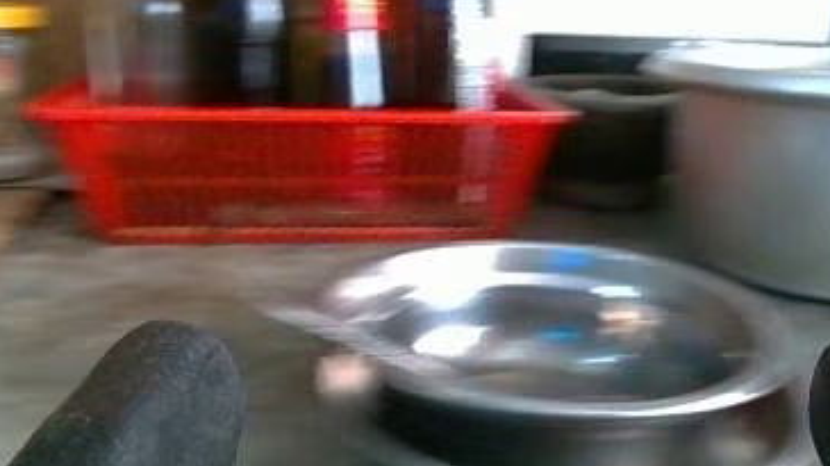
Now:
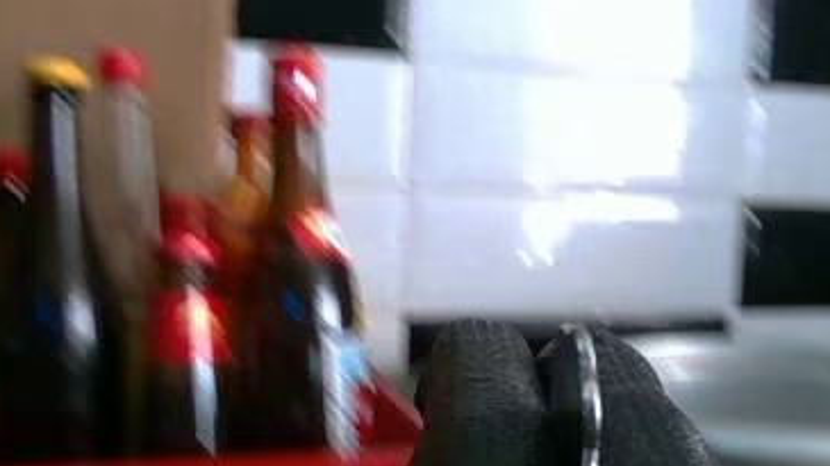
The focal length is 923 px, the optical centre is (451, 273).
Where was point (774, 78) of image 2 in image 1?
out of view
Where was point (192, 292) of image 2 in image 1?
out of view
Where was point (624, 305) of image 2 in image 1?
[729, 31]
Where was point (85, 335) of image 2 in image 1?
[270, 9]
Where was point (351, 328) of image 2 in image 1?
[487, 10]
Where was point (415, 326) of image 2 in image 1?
[537, 39]
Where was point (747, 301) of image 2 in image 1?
out of view
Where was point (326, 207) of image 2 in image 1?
out of view
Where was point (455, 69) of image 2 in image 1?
out of view
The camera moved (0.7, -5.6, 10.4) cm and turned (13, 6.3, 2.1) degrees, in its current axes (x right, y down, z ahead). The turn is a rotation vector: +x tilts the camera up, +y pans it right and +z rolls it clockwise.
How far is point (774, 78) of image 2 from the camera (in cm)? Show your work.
Same point in image 1: out of view, so can't triangulate
Depth by eye ≈ 77.9 cm
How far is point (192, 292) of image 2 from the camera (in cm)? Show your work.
Same point in image 1: out of view, so can't triangulate
Depth by eye ≈ 44.7 cm
